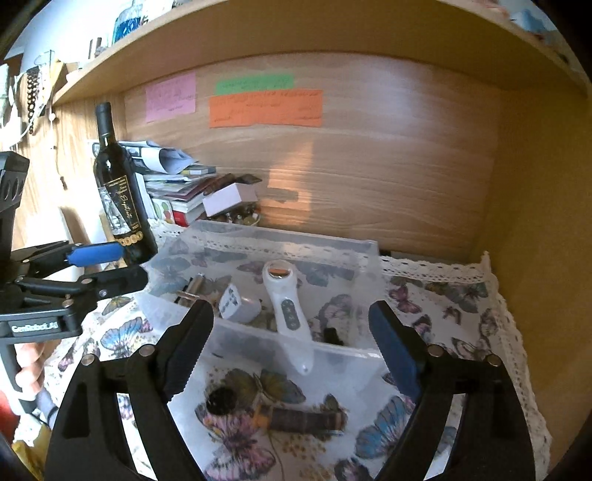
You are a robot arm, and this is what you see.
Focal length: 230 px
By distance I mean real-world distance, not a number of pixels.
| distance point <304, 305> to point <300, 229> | 18.3 cm |
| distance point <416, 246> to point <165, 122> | 55.4 cm |
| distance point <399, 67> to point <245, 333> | 39.1 cm |
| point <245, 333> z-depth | 16.3 cm |
